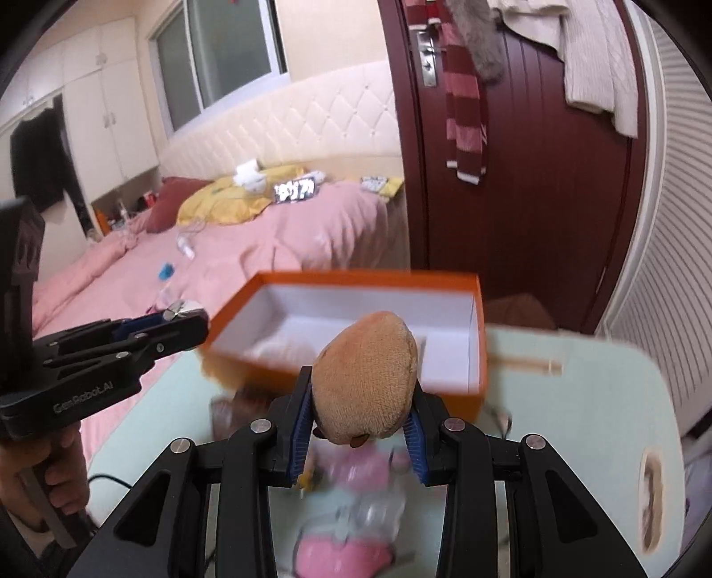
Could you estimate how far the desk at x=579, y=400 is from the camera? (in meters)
0.17 meters.

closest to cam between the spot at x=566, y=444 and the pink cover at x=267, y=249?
The spot at x=566, y=444.

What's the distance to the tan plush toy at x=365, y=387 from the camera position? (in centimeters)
9 centimeters.

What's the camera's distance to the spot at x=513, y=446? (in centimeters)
6 centimeters.

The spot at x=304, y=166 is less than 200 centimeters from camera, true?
Yep.

